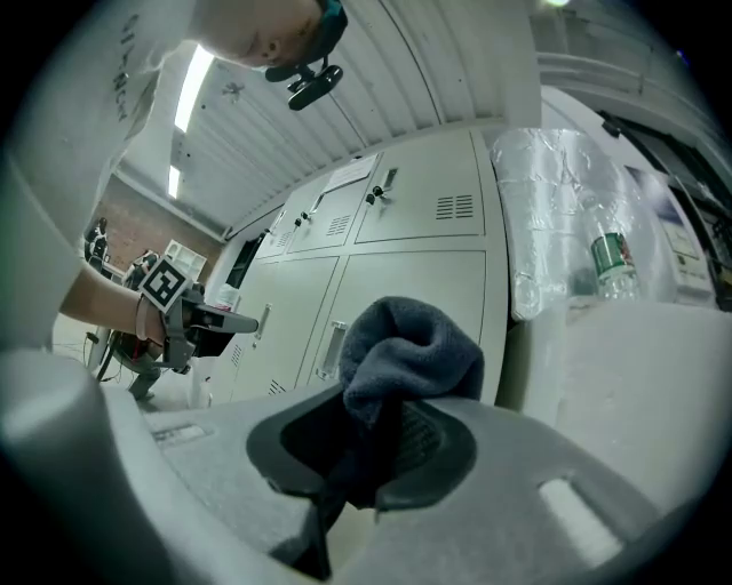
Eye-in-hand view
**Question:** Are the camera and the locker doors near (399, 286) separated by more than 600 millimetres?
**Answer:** No.

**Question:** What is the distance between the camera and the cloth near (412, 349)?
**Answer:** 80 millimetres.

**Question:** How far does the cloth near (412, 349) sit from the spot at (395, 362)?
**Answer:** 11 millimetres.

